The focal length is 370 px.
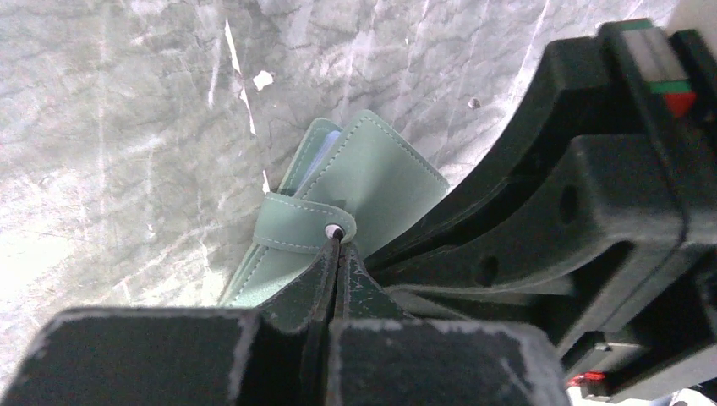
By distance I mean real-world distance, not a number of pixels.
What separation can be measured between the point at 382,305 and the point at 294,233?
7.4 cm

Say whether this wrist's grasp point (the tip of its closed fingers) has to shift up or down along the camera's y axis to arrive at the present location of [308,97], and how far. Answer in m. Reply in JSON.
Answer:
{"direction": "up", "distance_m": 0.063}

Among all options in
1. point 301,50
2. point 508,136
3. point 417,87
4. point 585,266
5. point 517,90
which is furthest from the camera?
point 517,90

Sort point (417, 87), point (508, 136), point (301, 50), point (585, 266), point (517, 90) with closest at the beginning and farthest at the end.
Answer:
point (585, 266) → point (508, 136) → point (301, 50) → point (417, 87) → point (517, 90)

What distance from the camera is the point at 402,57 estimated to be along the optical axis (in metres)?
0.166

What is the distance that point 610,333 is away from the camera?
0.300ft

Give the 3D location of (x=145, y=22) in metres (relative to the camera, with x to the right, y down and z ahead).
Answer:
(-0.070, -0.060, 0.119)

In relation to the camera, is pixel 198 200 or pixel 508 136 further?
pixel 198 200

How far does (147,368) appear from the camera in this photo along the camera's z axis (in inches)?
1.21

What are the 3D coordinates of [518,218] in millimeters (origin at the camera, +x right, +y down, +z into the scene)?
(39, 3, 88)

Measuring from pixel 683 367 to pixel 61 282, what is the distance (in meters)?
0.195

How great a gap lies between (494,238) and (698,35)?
60 millimetres

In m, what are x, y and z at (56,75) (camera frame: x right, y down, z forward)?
(-0.095, -0.041, 0.114)

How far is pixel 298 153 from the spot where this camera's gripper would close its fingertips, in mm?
46

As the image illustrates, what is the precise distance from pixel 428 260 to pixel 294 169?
7.4 cm

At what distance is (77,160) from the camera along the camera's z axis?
12.5cm

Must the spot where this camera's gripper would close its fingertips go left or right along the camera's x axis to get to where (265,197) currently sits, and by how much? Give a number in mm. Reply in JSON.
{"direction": "left", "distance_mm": 35}

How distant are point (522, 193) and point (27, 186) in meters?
0.159

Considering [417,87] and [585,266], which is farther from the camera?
[417,87]

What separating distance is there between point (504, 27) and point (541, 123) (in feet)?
0.406

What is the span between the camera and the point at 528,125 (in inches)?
3.71

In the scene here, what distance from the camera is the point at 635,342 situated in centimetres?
8.9

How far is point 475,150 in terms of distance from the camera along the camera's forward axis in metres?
0.209

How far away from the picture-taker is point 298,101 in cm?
15.2

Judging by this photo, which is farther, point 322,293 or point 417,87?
point 417,87

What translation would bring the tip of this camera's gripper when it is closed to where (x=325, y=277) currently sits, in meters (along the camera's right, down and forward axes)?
(-0.003, 0.002, -0.048)

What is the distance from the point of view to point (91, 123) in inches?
4.83
